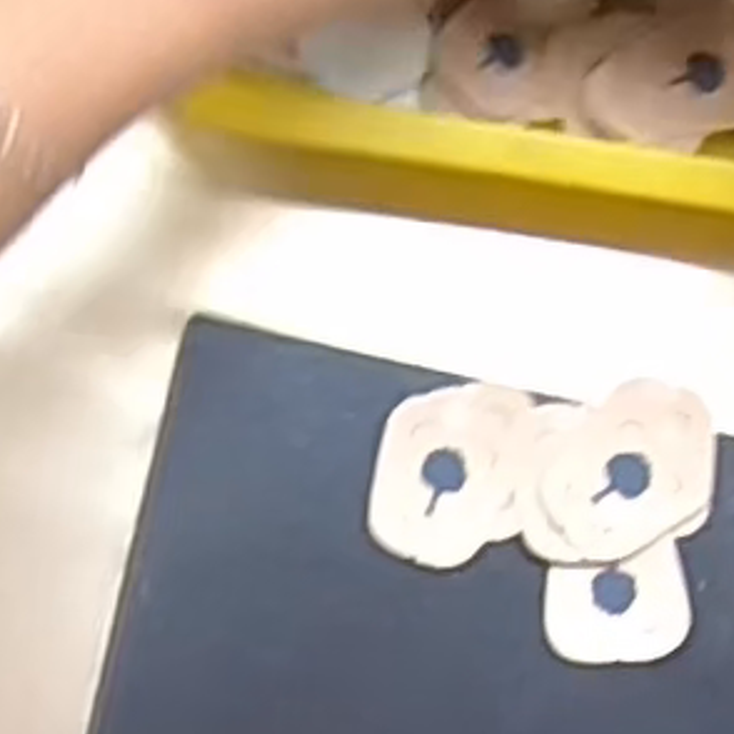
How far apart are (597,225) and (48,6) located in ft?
0.630

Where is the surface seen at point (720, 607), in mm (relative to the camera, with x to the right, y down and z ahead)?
(88, 60, 347)

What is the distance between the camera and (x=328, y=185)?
381 millimetres

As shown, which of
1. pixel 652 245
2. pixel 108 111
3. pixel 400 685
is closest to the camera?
pixel 108 111

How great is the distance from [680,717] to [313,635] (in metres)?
0.092

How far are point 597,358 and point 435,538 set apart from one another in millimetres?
94

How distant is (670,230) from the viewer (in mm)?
390

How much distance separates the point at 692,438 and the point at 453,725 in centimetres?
9.2

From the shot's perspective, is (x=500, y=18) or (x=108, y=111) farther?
(x=500, y=18)

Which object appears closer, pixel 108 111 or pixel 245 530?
pixel 108 111

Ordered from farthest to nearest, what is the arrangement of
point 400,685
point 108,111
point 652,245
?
1. point 652,245
2. point 400,685
3. point 108,111

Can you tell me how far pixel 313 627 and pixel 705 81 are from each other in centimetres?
17.4

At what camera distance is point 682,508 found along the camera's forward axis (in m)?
0.346

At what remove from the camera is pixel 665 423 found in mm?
345

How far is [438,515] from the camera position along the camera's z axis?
34.5 cm

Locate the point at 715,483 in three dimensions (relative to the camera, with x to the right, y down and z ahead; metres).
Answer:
(0.087, 0.029, 0.349)

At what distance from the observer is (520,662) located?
344 mm

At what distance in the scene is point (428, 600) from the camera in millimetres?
345

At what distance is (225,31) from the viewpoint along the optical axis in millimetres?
255

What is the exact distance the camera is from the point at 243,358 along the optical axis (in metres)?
0.355

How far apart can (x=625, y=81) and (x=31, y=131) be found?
180 mm

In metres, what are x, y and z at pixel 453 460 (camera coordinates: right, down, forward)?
(0.021, 0.023, 0.346)

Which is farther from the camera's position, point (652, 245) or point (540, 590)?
point (652, 245)
